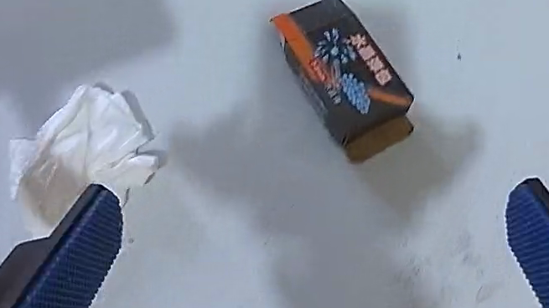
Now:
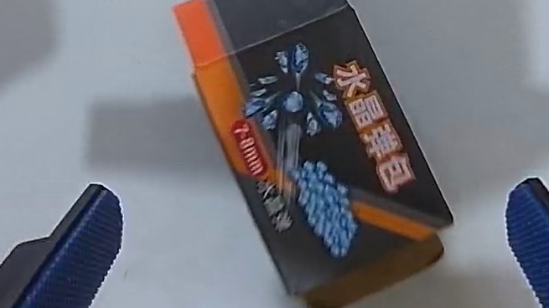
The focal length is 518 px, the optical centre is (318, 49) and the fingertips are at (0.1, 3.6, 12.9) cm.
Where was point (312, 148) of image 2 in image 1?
[345, 68]
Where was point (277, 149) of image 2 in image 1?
[330, 70]
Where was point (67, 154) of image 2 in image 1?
[201, 96]
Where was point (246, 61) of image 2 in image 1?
[310, 36]
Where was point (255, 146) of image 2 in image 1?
[320, 69]
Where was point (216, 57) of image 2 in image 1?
[296, 36]
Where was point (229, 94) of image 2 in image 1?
[305, 49]
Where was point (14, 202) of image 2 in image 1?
[179, 125]
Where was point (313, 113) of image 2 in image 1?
[343, 54]
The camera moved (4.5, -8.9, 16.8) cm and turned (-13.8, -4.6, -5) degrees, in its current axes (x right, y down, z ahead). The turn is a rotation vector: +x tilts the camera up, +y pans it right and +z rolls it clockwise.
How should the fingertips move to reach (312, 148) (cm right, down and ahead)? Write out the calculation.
Match in image 1: (345, 68)
Lens distortion: small
Corrected for the turn = (345, 68) rotated by (13.8, 4.6, 5) degrees = (392, -54)
Shift in y = -54 - 148 = -202 px
Pixels from centre = -54 - 49 = -103 px
Depth = (focal length × move down - pixels from centre × move ahead) / shift = (518 × (-8.9) - (-103) × 16.8) / (-202) = (-4610.2 - (-1730.4)) / (-202) = -2879.8 / (-202) = 14.3 cm
Right of the camera = (x - centre x) × depth / focal length = (312 - 318) × 14.3 / 518 = -0.2 cm
Down from the camera = (y - centre y) × depth / focal length = (148 - 49) × 14.3 / 518 = 2.7 cm
Offset = (right, down, depth) - fingertips = (-0.2, 2.7, 14.3) - (0.1, 3.6, 12.9) = (-0.3, -0.9, 1.4) cm
Between the fingers? no
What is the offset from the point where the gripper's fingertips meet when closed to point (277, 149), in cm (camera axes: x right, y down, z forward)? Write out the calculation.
Match in image 1: (330, 70)
Lens distortion: small
Corrected for the turn = (330, 70) rotated by (13.8, 4.6, 5) degrees = (376, -53)
Shift in y = -53 - 149 = -202 px
Pixels from centre = -53 - 49 = -102 px
Depth = (focal length × move down - pixels from centre × move ahead) / shift = (518 × (-8.9) - (-102) × 16.8) / (-202) = (-4610.2 - (-1713.6)) / (-202) = -2896.6 / (-202) = 14.3 cm
Right of the camera = (x - centre x) × depth / focal length = (277 - 318) × 14.3 / 518 = -1.1 cm
Down from the camera = (y - centre y) × depth / focal length = (149 - 49) × 14.3 / 518 = 2.8 cm
Offset = (right, down, depth) - fingertips = (-1.1, 2.8, 14.3) - (0.1, 3.6, 12.9) = (-1.2, -0.8, 1.4) cm
Between the fingers? no
